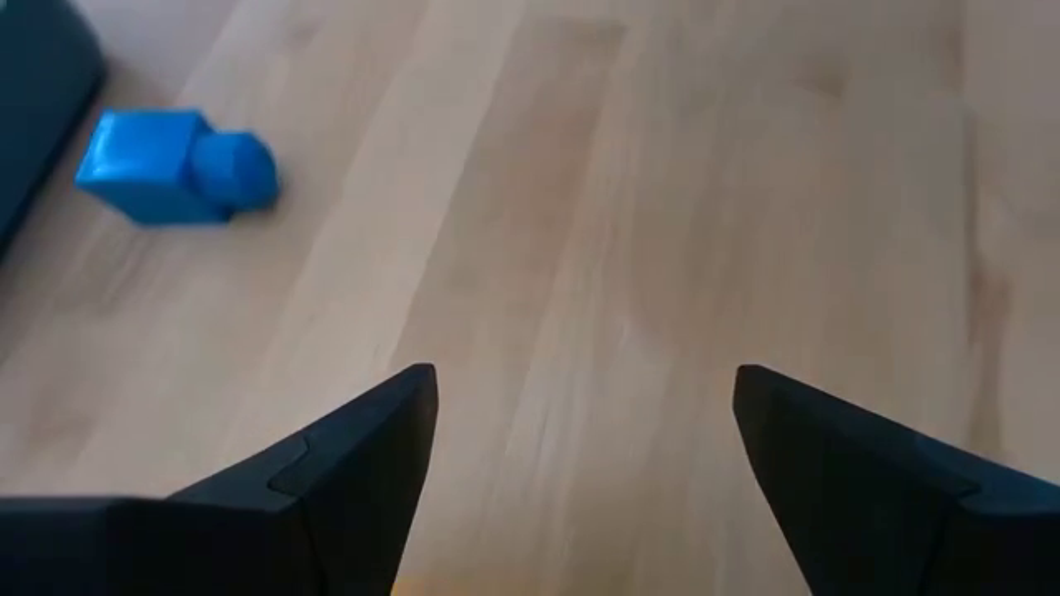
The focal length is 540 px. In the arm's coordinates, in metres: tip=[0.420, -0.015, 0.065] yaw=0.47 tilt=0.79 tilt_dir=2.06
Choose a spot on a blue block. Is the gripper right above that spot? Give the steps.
Blue block: at (178, 173)
Going straight down, the gripper lands at: (571, 455)
Offset right in the image ~ -0.136 m
Offset up in the image ~ 0.092 m
Image right, in the arm's axes = (cos(yaw), sin(yaw)) = (cos(0.47), sin(0.47)) = (0.892, 0.453)
Image up, in the arm's axes = (-sin(yaw), cos(yaw)) = (-0.453, 0.892)
Move = offset right * image right + offset up * image up = -0.136 * (0.892, 0.453) + 0.092 * (-0.453, 0.892) = (-0.163, 0.020) m
Goal = tip + move = (0.420, -0.015) + (-0.163, 0.020) = (0.257, 0.005) m
Length of the move = sqrt((-0.163)**2 + 0.020**2) = 0.164 m
Lined up (within 0.02 m)? 0.164 >= 0.02, so no
